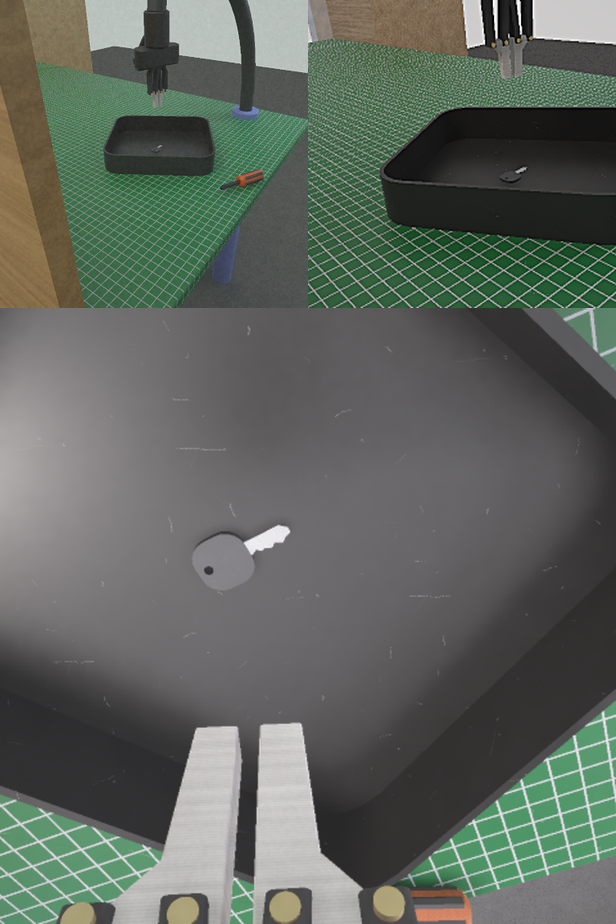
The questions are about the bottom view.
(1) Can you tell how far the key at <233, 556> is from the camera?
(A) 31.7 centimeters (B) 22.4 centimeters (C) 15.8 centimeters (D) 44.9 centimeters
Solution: (B) 22.4 centimeters
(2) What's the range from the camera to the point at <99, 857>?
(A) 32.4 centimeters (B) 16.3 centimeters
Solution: (A) 32.4 centimeters
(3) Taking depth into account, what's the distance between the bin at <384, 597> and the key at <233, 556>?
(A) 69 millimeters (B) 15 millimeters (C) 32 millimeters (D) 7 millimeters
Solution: (A) 69 millimeters
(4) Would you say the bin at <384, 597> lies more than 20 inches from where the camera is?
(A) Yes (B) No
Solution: (B) No
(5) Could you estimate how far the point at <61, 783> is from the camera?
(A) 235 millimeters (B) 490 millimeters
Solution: (A) 235 millimeters
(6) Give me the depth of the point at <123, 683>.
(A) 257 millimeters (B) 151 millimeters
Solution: (A) 257 millimeters
